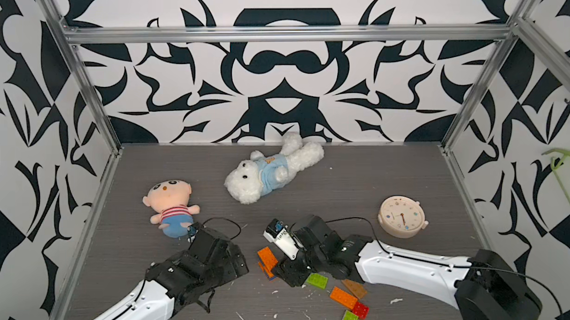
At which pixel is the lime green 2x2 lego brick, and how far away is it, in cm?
(350, 319), 83.8 cm
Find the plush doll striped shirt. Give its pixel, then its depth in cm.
(171, 198), 98.2 cm
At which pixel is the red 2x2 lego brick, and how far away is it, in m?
(361, 310), 0.851 m
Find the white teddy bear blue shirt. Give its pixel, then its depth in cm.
(251, 178), 102.6 cm
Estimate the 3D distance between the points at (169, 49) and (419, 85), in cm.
76.1
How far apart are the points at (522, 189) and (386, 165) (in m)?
0.41
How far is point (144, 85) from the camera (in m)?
1.09
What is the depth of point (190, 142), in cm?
123.6
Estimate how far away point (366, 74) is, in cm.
107.8
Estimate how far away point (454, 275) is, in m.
0.49
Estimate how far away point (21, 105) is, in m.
0.81
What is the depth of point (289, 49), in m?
1.01
